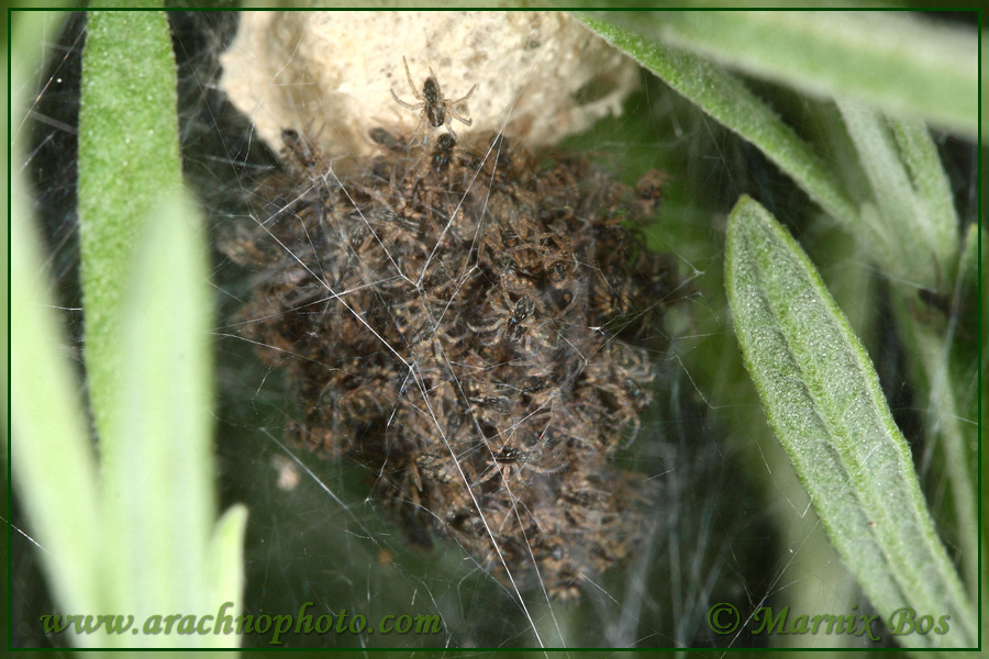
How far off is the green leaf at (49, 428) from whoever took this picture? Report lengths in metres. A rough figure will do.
Somewhere near 0.02 m.
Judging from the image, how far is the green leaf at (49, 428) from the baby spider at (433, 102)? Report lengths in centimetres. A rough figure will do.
About 1 cm, straight-line.
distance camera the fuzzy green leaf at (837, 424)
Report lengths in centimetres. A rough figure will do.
That's 2 cm.
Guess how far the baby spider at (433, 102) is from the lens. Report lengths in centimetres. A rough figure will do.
It's about 2 cm away.
